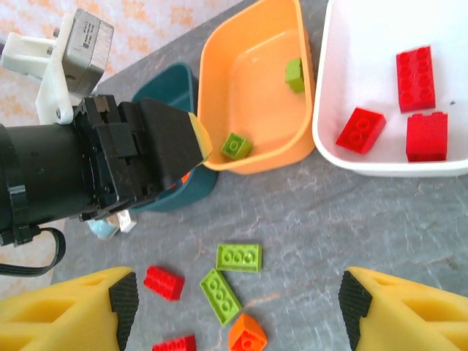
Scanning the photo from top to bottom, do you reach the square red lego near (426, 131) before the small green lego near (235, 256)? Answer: Yes.
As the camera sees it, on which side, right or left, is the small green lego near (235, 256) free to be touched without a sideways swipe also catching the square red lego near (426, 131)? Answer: Left.
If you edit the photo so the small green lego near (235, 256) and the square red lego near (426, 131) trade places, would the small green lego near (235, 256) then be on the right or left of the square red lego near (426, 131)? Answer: Right.
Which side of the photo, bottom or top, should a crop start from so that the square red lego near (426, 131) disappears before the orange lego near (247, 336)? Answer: Top.
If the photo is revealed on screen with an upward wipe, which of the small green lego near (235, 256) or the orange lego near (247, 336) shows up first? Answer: The orange lego.
